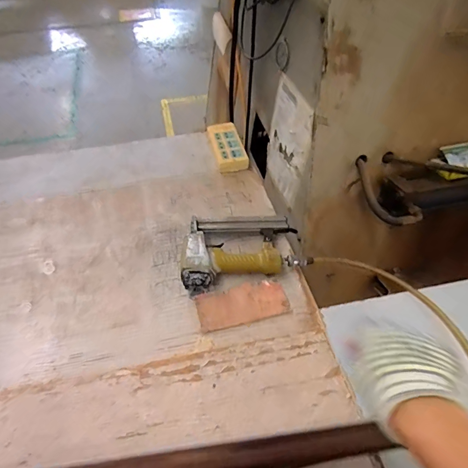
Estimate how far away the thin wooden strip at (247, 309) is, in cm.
66.9
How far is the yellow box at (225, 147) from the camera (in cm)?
93.9
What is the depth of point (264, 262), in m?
0.69
